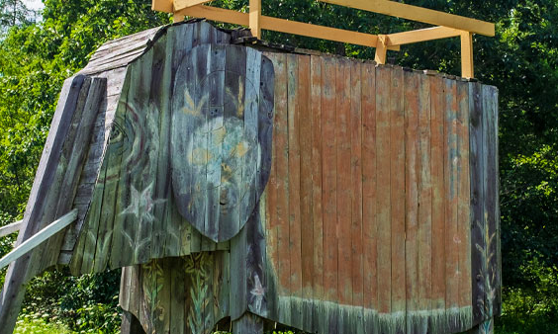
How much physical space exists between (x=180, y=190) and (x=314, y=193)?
139cm

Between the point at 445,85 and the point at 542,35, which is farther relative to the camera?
the point at 542,35

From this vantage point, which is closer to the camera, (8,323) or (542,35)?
(8,323)

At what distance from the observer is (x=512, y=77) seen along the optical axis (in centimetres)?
1934

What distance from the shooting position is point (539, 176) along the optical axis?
69.4ft

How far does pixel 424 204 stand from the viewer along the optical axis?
9.67 metres

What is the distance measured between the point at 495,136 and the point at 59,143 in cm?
499

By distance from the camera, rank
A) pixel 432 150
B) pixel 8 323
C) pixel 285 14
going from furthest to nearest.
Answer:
pixel 285 14, pixel 432 150, pixel 8 323

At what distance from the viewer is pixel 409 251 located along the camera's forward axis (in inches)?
373

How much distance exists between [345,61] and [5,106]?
855 inches

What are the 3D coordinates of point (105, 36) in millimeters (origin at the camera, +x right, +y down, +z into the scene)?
(-3680, -2773, 19865)

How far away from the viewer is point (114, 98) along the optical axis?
7761 mm

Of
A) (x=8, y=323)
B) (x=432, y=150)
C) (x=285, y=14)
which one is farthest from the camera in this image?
(x=285, y=14)

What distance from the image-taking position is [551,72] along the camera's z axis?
1893cm

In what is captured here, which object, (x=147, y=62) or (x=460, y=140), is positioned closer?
(x=147, y=62)

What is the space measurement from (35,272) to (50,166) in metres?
0.87

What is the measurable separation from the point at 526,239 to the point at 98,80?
13.5 meters

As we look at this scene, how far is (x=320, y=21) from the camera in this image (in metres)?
18.0

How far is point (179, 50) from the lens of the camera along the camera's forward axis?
820 centimetres

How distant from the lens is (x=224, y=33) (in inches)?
335

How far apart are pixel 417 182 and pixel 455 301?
54.0 inches

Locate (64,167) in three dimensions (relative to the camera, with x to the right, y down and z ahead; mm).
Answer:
(-1757, 3, 7625)

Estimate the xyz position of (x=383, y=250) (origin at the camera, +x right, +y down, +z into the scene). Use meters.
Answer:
(1.03, 0.83, 9.24)
